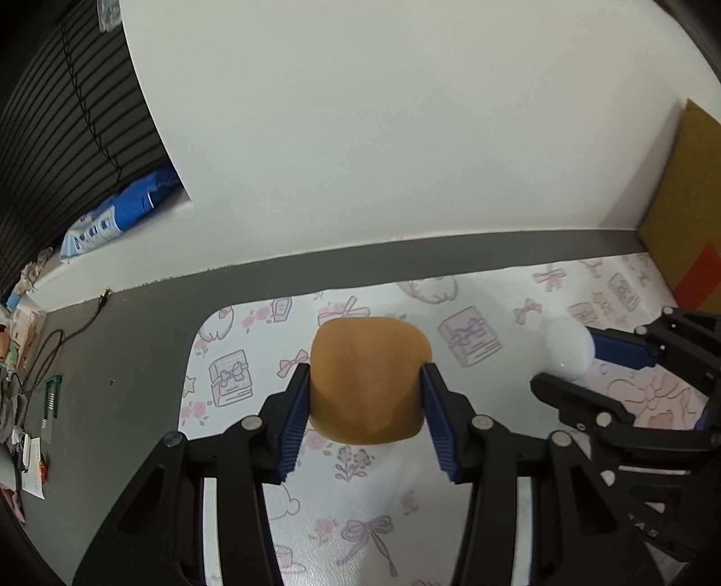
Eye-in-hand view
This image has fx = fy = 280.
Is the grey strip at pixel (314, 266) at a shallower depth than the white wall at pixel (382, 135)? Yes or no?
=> no
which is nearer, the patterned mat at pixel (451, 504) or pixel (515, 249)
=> the patterned mat at pixel (451, 504)
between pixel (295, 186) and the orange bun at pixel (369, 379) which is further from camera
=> pixel (295, 186)
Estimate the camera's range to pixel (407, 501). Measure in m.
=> 0.129 metres
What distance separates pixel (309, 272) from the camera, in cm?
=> 24.3 centimetres
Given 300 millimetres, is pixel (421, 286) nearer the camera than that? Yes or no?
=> yes
